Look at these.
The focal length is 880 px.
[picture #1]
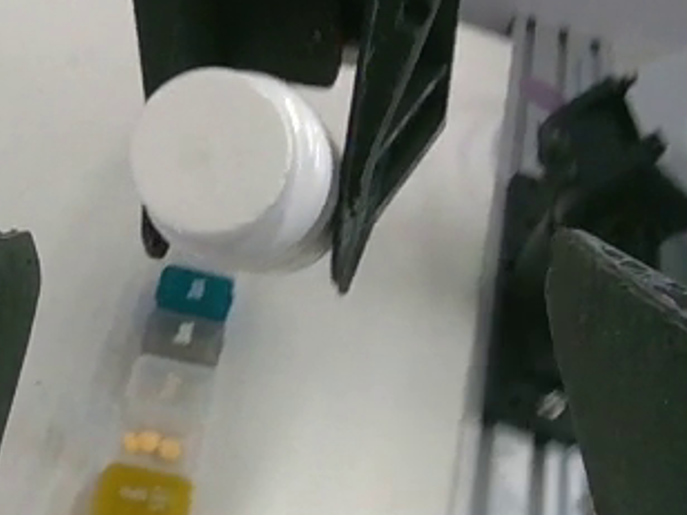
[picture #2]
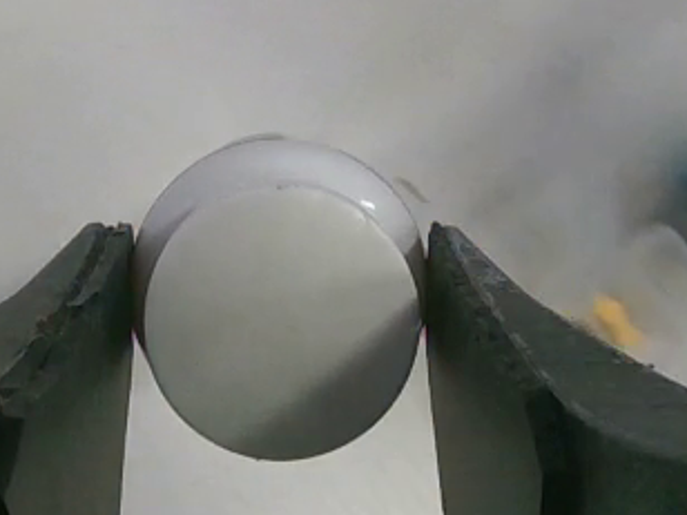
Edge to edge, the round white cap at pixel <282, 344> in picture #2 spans 4 centimeters.
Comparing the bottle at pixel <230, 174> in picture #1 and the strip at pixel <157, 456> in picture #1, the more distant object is the strip.
